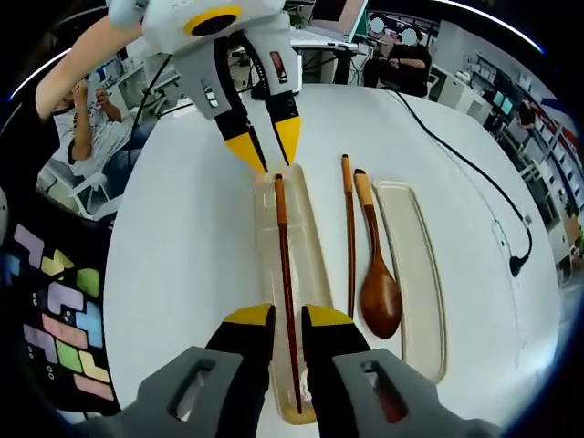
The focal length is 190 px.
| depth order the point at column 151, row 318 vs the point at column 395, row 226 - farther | the point at column 395, row 226 |
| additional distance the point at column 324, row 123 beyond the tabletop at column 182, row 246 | 0.110m |
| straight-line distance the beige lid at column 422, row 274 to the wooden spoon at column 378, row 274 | 0.057m |
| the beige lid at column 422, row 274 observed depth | 0.159m |
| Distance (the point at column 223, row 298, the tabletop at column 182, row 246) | 0.069m |
